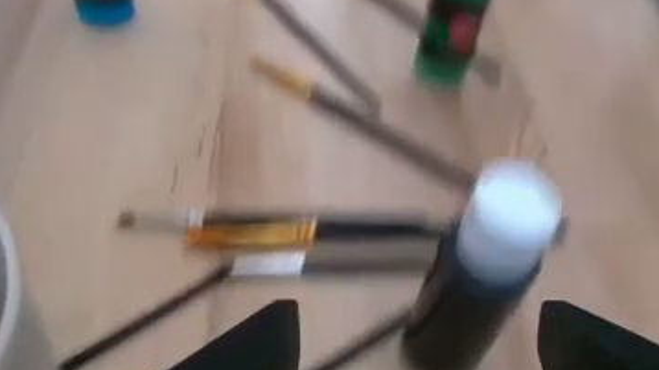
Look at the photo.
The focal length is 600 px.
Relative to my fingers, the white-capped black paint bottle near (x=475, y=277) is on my right.
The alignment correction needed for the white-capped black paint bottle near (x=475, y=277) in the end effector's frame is 2.3 cm right and 2.3 cm down.
